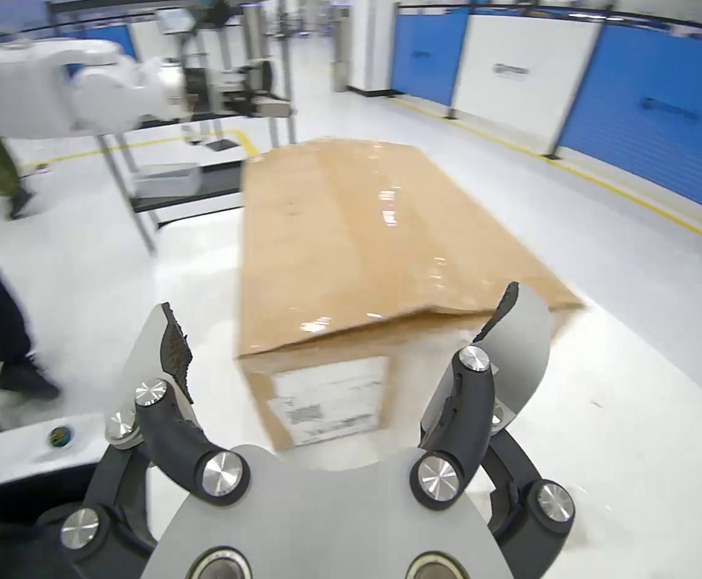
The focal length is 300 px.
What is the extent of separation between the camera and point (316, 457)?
27.8 cm

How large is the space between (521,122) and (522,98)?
218 millimetres

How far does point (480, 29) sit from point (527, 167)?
1.69 meters

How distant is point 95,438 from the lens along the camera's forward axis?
1.860 ft

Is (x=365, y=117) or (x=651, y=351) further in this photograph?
(x=365, y=117)

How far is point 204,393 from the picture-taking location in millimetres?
314

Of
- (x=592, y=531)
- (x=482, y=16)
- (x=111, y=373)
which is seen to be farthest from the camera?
(x=482, y=16)

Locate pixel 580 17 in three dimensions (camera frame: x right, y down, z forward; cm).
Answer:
(182.2, -213.8, 205.7)

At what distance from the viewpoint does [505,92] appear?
2.85 metres

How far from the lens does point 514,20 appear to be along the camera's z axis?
8.205 feet

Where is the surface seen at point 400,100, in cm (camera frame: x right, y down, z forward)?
(65.8, -264.1, 400.5)

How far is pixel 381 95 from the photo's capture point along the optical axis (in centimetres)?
423.3

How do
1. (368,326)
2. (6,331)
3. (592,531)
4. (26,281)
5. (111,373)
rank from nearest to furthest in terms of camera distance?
(368,326)
(592,531)
(6,331)
(111,373)
(26,281)

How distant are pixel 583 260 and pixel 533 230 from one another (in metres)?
0.33

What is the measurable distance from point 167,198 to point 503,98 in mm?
3267

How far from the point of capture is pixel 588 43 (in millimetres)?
2073

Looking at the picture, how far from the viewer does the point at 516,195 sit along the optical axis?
210.2 cm

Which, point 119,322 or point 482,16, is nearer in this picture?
point 119,322

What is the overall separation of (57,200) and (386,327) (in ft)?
8.91

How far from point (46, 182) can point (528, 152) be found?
4.09 metres

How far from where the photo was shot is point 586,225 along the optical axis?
186.0cm

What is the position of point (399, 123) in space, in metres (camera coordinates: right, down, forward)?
(0.512, -1.867, 3.252)

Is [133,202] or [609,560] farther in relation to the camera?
[133,202]
